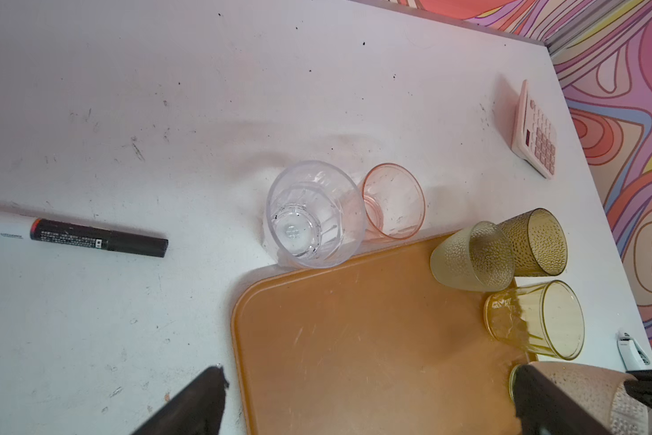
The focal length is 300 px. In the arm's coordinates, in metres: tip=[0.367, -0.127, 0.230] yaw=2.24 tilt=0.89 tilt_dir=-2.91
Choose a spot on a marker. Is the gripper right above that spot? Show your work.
Marker: pixel (97, 237)
Spot straight below the gripper: (256, 345)
Gap right in the picture ~ -0.127 m
Gap up in the picture ~ 0.078 m
Picture right, in the arm's axes = (cos(yaw), sin(yaw)) = (cos(2.24), sin(2.24)) = (-0.620, 0.784)
Picture up, in the arm's axes = (-sin(yaw), cos(yaw)) = (-0.784, -0.620)
Move = gap right * picture right + gap up * picture up = -0.127 * (-0.620, 0.784) + 0.078 * (-0.784, -0.620) = (0.018, -0.148) m
Goal = tip + move = (0.367, -0.127) + (0.018, -0.148) = (0.385, -0.275) m
Distance to move = sqrt(0.018**2 + (-0.148)**2) = 0.149 m
Lined up (within 0.02 m)? 0.149 >= 0.02, so no
